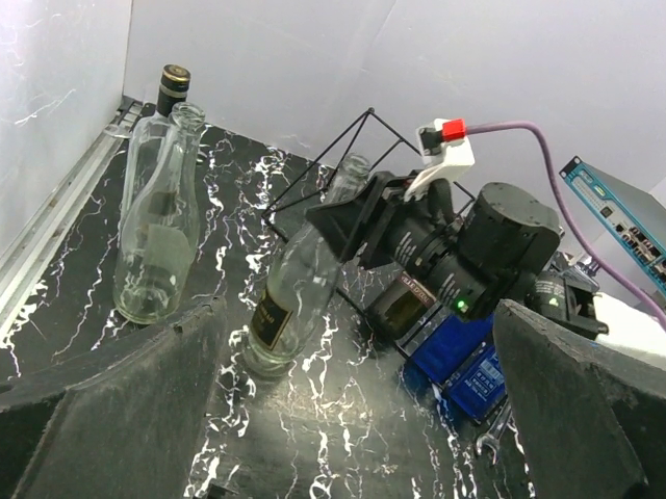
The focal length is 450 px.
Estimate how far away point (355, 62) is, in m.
0.868
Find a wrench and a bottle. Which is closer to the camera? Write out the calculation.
Wrench: at (488, 441), depth ≈ 69.0 cm
Bottle: at (160, 228), depth ≈ 47.1 cm
Compare the depths: 47.1 < 69.0
Closer to the camera: bottle
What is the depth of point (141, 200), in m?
0.459
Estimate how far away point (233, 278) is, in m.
0.686
